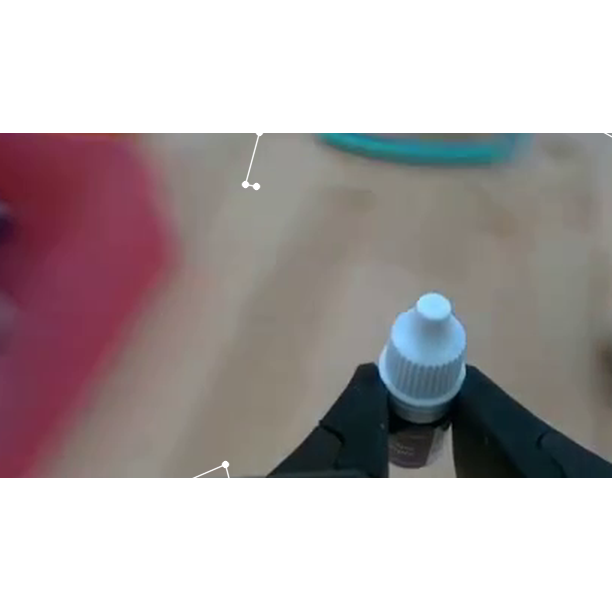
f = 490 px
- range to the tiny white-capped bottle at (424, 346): 8.2 cm
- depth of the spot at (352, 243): 29.2 cm
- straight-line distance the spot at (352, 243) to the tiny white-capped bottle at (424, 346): 21.5 cm
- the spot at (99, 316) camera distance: 26.0 cm
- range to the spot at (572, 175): 29.6 cm
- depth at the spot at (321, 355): 25.2 cm
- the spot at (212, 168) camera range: 35.6 cm
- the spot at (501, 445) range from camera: 6.6 cm
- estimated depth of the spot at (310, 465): 6.5 cm
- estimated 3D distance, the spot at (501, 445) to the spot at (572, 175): 29.4 cm
